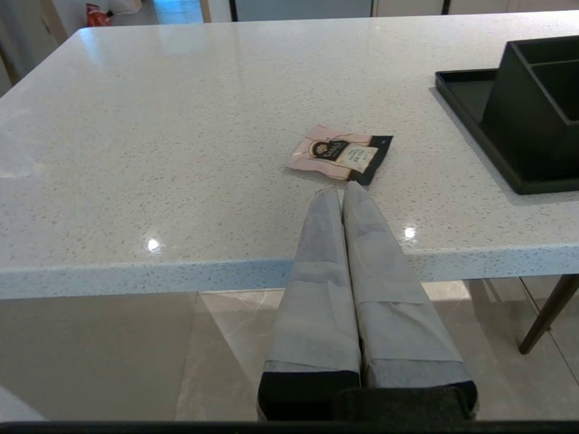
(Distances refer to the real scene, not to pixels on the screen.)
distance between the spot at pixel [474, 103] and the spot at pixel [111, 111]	451 mm
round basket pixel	Not in the image
